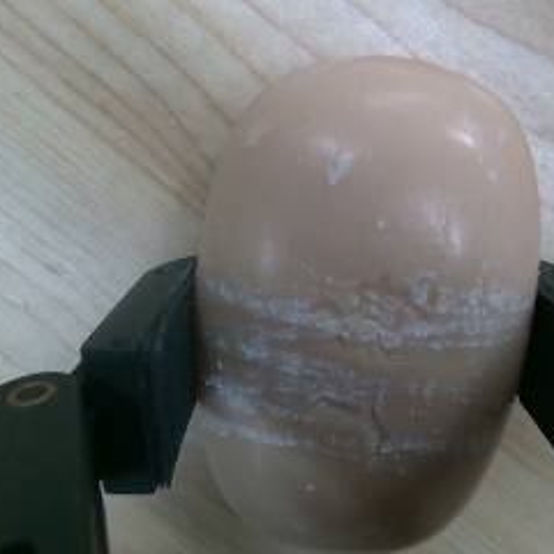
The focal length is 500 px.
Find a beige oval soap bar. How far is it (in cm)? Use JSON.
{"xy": [370, 245], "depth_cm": 7.1}
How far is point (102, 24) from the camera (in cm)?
8.9
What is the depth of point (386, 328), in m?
0.074
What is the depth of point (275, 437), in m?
0.081
